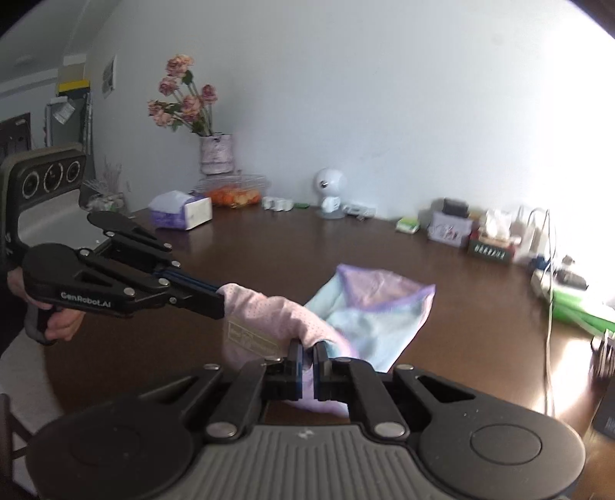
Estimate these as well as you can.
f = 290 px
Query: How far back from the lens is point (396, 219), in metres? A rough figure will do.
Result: 0.76 m, roughly.
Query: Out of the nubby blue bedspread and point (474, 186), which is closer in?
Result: No nubby blue bedspread in view, so I can't say.
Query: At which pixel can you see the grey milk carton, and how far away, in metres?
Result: I can't tell, because I don't see any grey milk carton.
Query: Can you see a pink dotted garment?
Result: Yes.
